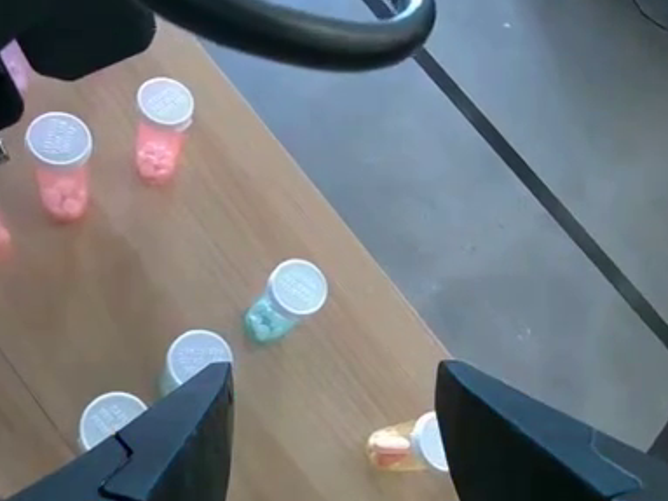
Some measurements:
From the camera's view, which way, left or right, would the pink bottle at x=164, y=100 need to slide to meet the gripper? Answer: right
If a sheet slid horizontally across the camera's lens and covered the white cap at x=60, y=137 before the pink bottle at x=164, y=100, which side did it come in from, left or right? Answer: left
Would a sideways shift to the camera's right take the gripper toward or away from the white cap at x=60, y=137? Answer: away from
